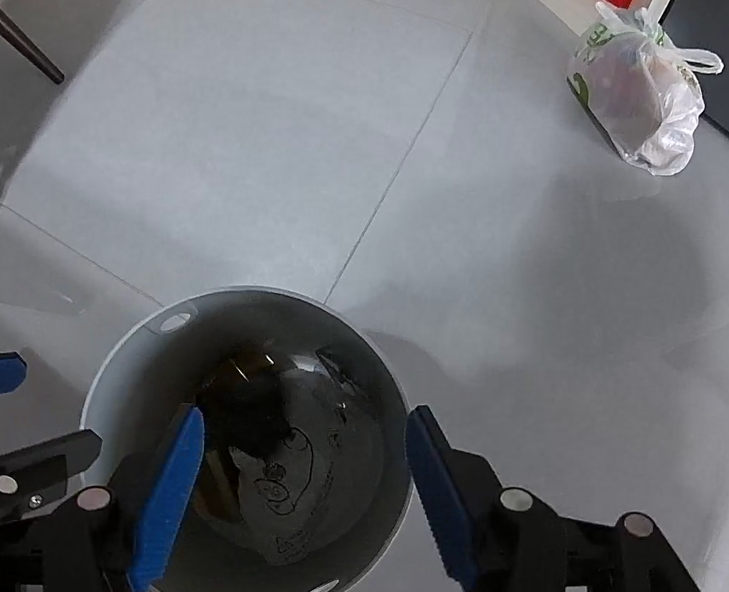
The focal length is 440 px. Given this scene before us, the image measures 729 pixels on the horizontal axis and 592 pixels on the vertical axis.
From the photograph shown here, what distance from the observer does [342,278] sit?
0.597 metres

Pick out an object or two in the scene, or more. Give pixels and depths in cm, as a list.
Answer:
- white shopping bag [646, 105]: 61.7 cm

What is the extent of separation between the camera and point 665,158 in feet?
2.215

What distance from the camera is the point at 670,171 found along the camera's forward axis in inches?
27.65

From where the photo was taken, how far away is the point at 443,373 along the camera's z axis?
56.4 centimetres

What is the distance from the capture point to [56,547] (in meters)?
0.053

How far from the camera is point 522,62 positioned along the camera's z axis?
0.801 metres

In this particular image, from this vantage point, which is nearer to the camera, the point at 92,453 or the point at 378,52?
the point at 92,453

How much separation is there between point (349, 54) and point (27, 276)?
2.298 ft

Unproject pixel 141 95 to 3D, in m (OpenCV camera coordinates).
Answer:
(-0.410, -0.387, 0.697)

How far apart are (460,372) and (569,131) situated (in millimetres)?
521

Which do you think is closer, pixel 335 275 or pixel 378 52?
pixel 335 275

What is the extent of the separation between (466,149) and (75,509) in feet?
2.390

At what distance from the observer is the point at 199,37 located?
30.11 inches

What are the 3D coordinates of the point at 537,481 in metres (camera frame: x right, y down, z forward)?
(0.239, 0.244, 0.524)

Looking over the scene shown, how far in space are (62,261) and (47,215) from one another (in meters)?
0.109

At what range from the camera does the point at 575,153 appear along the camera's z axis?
0.722 meters

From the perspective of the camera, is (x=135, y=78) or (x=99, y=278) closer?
(x=99, y=278)
